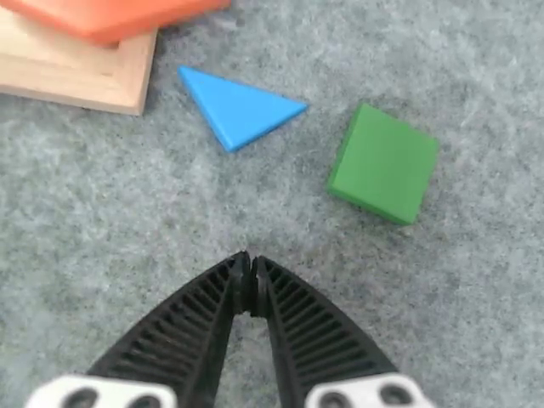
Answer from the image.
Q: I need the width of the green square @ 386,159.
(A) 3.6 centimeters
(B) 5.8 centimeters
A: A
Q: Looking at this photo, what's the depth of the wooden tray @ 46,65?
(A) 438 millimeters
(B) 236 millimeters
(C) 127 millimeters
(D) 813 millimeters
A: C
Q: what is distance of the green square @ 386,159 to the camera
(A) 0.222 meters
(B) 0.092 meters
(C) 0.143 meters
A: C
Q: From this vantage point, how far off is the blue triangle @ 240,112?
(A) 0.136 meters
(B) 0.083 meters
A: A
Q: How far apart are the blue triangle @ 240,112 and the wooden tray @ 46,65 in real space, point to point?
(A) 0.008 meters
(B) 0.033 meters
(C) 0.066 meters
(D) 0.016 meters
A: C
